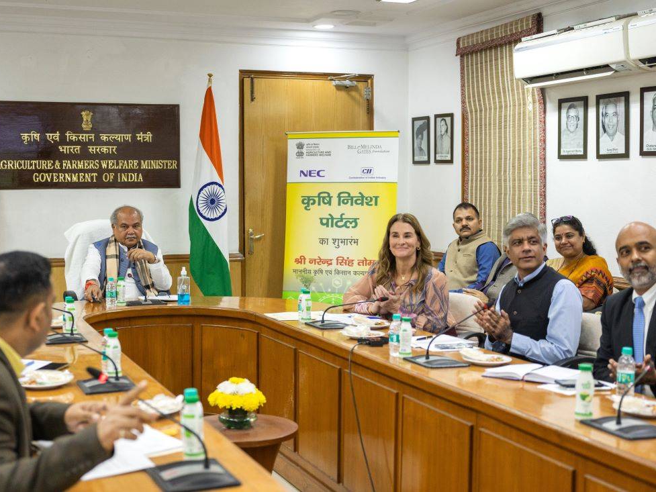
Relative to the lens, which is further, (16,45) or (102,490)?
(16,45)

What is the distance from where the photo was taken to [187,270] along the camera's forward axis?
24.1 ft

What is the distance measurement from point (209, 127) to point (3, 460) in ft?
18.8

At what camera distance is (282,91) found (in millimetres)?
7662

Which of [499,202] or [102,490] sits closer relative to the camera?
[102,490]

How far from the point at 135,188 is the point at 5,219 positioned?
45.4 inches

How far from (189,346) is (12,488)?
11.9 feet

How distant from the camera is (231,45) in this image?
7.42 m

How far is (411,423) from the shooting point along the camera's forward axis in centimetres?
323

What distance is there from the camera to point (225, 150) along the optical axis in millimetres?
7494

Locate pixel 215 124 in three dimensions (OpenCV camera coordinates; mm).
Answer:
(-1022, -1101, 7146)

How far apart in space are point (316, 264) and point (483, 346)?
3.28 m

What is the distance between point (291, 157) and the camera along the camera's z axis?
7429 mm

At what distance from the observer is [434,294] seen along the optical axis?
440cm

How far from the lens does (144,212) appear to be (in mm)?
7276

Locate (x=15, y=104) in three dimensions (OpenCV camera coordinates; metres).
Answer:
(-2.71, -1.23, 6.80)

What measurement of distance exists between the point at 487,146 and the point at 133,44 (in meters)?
3.30

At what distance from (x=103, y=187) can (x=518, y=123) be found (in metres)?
3.70

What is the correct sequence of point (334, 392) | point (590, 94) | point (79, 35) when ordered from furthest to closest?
point (79, 35) → point (590, 94) → point (334, 392)

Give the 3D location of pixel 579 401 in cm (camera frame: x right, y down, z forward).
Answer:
(79, 49, 250)

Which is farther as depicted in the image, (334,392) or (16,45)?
(16,45)

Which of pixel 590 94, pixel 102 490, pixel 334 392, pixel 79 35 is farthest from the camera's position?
pixel 79 35

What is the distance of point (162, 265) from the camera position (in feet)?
18.2
